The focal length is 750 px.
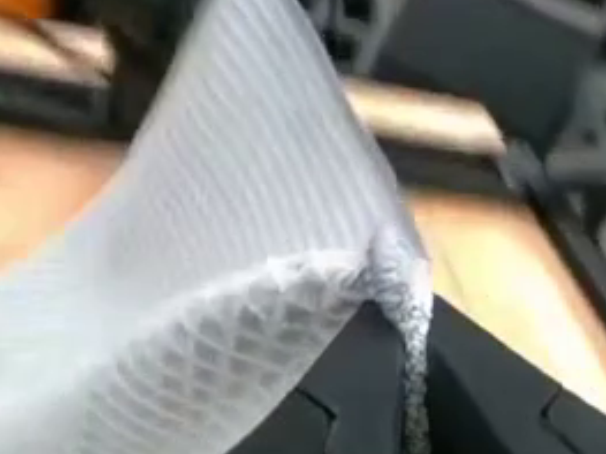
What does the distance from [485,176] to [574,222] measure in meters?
0.089

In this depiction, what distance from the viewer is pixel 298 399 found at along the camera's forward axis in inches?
2.85

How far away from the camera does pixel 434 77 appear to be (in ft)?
6.760

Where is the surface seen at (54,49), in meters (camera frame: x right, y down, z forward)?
(-0.217, -0.155, 0.652)

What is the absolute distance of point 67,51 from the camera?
653mm

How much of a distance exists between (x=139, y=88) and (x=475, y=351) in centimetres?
50.8

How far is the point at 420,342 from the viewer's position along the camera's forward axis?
89mm

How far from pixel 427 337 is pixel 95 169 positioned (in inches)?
19.42

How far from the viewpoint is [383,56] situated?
6.831 feet

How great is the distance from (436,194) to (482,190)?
45 millimetres

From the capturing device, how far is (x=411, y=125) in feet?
2.371

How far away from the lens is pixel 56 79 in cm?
59.1

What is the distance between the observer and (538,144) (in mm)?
2058

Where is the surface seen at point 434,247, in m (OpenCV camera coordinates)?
(0.105, 0.016, 0.592)

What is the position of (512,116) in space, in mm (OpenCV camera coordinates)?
(584, -308, 2046)

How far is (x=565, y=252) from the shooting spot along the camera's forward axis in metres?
0.630
